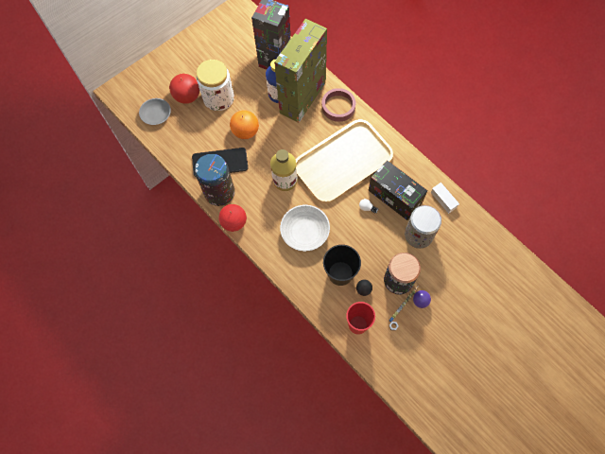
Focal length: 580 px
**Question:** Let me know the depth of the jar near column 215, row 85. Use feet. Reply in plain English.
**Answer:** 4.9 ft from the camera.

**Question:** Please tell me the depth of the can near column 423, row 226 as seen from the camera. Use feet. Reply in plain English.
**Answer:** Looks like 4.4 ft.

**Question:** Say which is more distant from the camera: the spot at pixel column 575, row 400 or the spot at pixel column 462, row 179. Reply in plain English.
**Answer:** I think the spot at pixel column 462, row 179.

